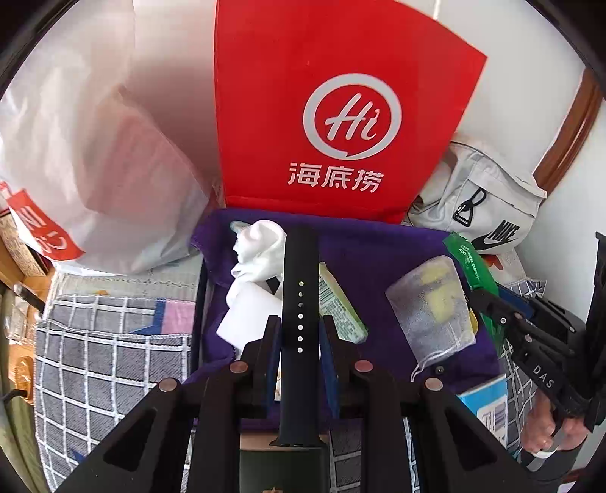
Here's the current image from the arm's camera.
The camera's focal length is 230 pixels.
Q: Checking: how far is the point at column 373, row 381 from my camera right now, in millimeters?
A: About 68 mm from the camera.
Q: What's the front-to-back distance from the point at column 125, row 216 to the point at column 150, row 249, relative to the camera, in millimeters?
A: I'd say 51 mm.
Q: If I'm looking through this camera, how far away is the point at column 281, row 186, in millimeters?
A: I'd say 224 mm.
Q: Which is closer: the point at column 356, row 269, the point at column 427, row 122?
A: The closer one is the point at column 427, row 122.
